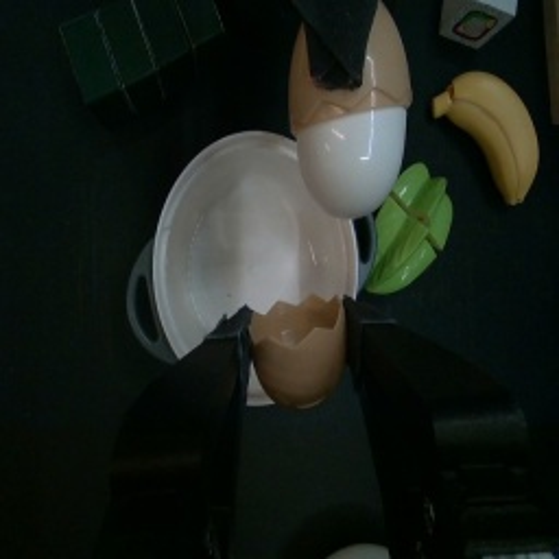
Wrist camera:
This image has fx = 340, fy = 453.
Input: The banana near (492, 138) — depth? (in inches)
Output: 10.1 in.
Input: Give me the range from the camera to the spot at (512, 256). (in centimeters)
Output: The camera is 28.4 cm from the spot at (512, 256).
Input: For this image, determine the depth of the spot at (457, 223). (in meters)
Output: It's about 0.275 m away.
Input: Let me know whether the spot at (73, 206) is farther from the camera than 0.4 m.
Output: No.
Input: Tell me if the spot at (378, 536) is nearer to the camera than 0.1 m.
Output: No.
